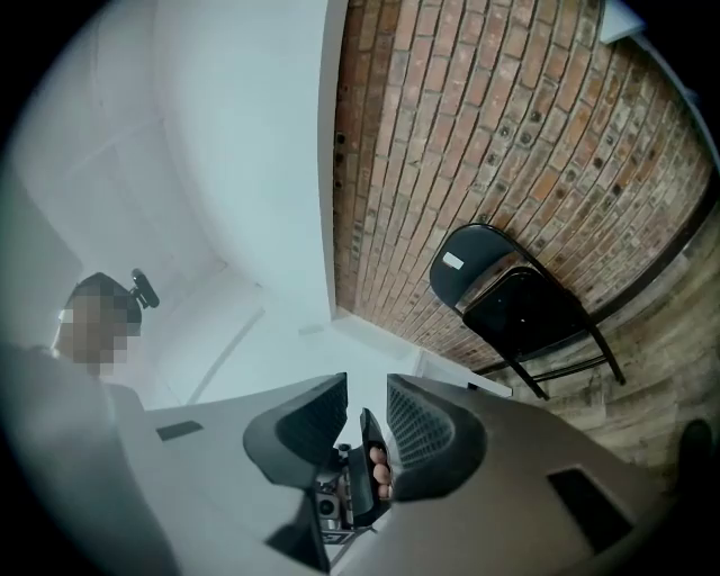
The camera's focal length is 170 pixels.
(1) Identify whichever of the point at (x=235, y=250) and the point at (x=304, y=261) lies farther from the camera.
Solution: the point at (x=235, y=250)
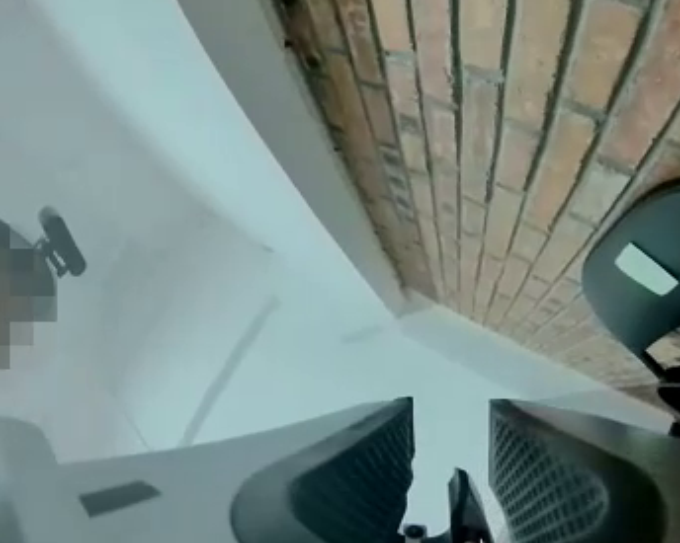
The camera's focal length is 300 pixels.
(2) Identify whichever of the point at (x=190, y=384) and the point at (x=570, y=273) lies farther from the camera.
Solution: the point at (x=190, y=384)
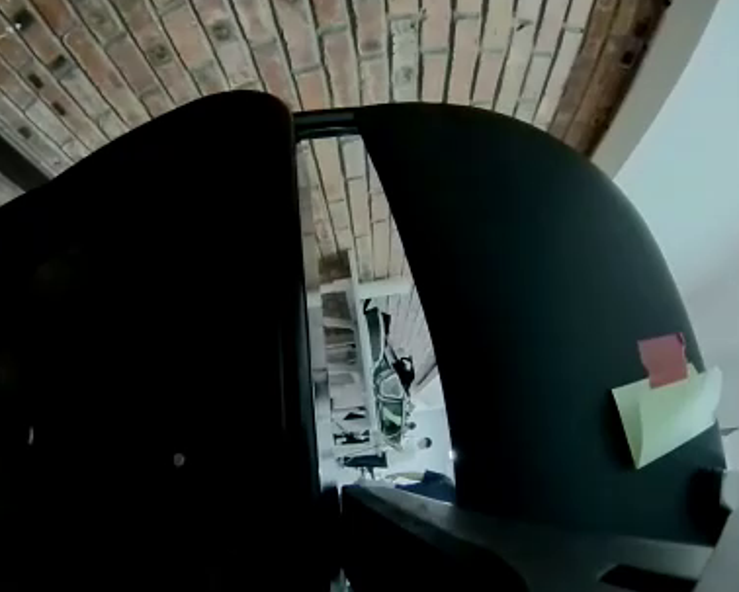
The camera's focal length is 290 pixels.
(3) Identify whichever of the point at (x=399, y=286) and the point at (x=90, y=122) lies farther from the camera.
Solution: the point at (x=399, y=286)
